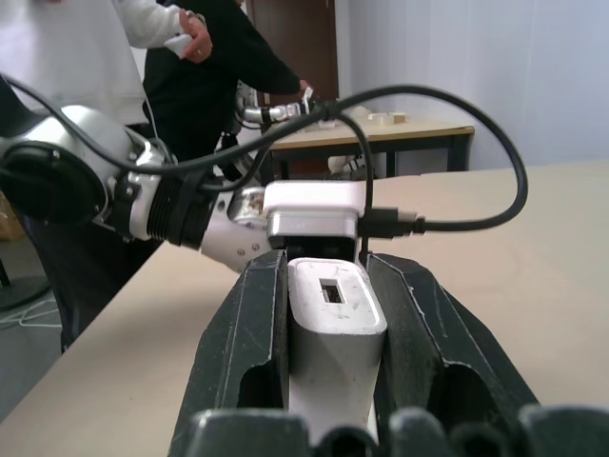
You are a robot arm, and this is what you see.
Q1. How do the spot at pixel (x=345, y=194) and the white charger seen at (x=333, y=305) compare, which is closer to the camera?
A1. white charger seen at (x=333, y=305)

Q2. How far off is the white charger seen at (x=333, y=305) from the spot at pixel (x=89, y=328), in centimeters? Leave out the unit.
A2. 31.4

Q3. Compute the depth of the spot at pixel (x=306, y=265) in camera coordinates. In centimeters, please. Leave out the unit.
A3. 10.2

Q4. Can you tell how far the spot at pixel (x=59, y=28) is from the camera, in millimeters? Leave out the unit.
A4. 799

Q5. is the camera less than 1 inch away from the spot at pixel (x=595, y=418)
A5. no

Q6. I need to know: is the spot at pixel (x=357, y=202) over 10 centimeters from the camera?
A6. yes

